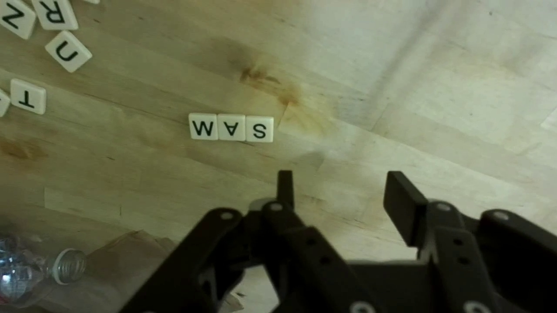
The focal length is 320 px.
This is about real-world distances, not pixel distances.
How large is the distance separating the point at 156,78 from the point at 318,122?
0.108 m

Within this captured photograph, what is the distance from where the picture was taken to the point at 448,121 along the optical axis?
0.216m

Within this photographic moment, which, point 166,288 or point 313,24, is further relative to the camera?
point 313,24

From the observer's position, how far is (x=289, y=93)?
205mm

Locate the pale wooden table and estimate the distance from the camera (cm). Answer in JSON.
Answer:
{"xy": [391, 65], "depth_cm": 19.5}

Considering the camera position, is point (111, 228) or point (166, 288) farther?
point (111, 228)

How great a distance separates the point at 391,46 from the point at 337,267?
0.149 m

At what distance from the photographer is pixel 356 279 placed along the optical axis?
0.078 m

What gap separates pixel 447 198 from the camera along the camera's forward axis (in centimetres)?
25.6

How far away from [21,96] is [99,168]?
0.218 feet

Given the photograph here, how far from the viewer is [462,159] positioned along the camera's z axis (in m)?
0.234

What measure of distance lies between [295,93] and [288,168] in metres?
0.061

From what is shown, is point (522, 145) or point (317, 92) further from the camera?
point (522, 145)

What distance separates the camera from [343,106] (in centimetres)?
21.1

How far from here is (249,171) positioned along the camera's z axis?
24.2 cm

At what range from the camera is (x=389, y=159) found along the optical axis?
9.24 inches

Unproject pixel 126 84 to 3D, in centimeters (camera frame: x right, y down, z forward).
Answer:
(-9.7, -4.6, 20.2)

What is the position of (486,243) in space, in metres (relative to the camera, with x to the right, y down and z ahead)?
(0.074, 0.031, 0.115)
